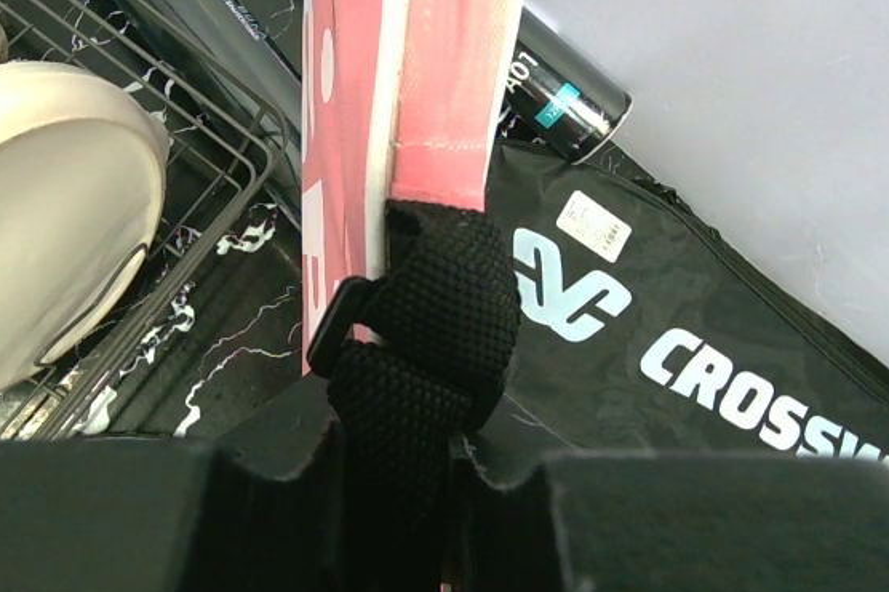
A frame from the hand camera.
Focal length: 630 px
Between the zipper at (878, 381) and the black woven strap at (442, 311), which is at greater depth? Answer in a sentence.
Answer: Checking the zipper at (878, 381) against the black woven strap at (442, 311), the farther from the camera turns out to be the zipper.
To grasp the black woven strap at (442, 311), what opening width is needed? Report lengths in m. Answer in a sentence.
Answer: The black woven strap at (442, 311) is approximately 0.028 meters in width.
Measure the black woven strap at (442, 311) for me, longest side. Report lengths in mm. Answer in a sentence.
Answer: Along its longest axis, the black woven strap at (442, 311) measures 40 millimeters.
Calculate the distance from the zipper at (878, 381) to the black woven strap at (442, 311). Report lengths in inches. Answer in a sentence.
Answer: distance from the zipper at (878, 381) to the black woven strap at (442, 311) is roughly 25.9 inches
